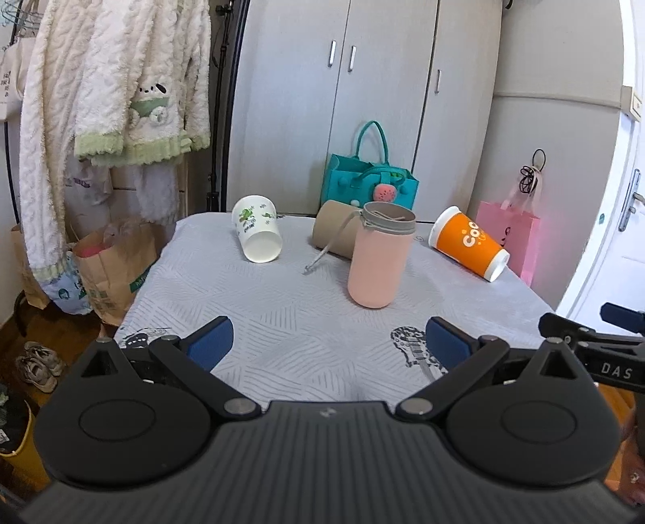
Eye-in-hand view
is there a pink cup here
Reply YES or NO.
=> YES
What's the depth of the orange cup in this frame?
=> 45.9 cm
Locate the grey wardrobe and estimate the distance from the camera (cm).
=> x=343, y=101, 94.4 cm
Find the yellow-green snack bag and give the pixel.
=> not in frame
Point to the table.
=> x=282, y=315
